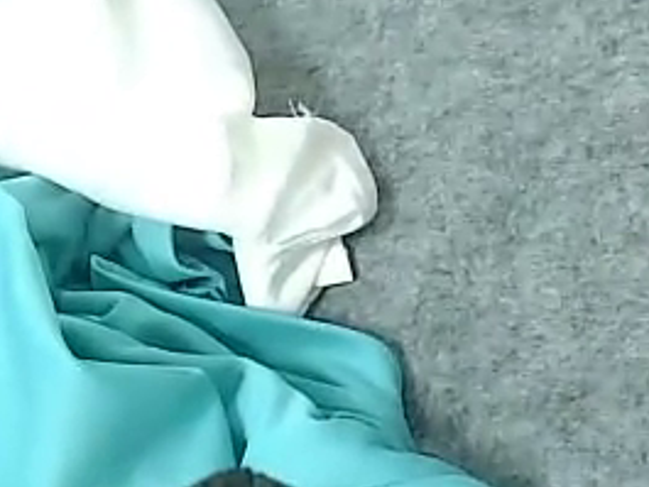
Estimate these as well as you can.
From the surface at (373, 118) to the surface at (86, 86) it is 9 centimetres.
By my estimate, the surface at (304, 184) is 32 centimetres from the camera.
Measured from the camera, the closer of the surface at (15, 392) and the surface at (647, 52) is the surface at (15, 392).
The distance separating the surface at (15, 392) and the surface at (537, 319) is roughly 14 centimetres.
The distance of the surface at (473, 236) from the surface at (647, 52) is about 8 centimetres.
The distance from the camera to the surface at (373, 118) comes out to 37 centimetres.
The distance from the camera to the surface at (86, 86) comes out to 34 centimetres.
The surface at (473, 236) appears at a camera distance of 33 centimetres.
